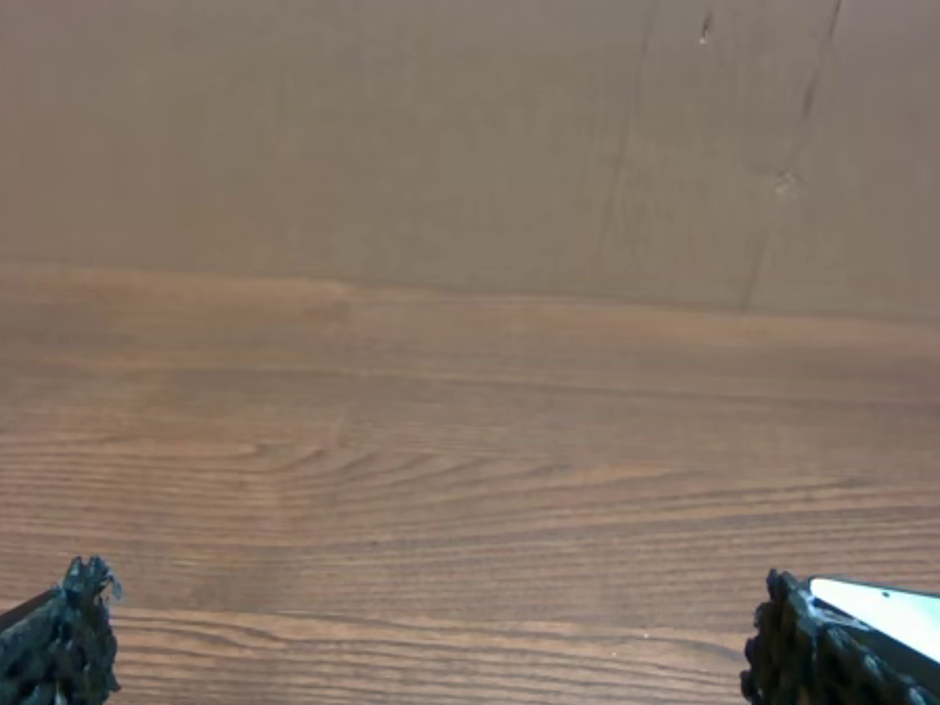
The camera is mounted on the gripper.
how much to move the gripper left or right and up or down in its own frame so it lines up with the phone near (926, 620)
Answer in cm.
right 22 cm / down 16 cm
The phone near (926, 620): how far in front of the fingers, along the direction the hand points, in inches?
6 in
